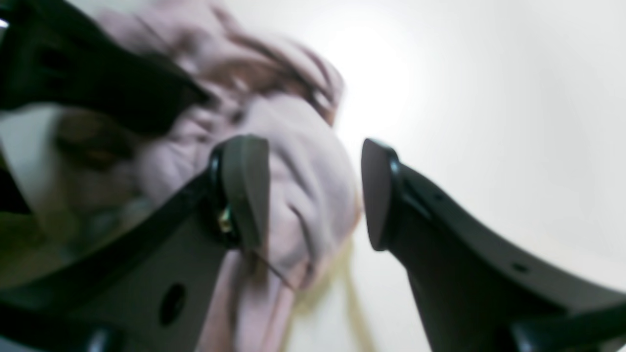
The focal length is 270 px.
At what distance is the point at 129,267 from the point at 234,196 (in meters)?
0.036

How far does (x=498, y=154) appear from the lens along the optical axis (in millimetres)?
170

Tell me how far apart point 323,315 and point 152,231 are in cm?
12.6

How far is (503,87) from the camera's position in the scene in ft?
0.579

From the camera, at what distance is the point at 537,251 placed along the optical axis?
0.160 meters

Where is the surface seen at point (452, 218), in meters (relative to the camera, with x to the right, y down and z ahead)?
(0.035, 0.011, 0.067)

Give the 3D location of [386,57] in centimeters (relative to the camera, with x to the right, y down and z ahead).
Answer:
(5.0, -8.2, 18.4)

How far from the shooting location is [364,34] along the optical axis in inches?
7.40

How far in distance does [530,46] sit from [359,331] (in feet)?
0.714

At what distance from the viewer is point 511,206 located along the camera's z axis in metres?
0.165

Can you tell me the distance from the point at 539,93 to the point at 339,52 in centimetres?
13.5

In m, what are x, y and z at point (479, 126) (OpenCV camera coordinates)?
(0.108, -0.032, 0.173)

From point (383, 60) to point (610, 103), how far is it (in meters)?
0.149

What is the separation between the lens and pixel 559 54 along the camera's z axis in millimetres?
178

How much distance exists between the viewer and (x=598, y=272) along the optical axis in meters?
0.156

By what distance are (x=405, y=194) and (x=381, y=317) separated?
112 mm

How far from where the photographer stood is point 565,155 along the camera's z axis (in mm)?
168

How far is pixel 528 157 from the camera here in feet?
0.553
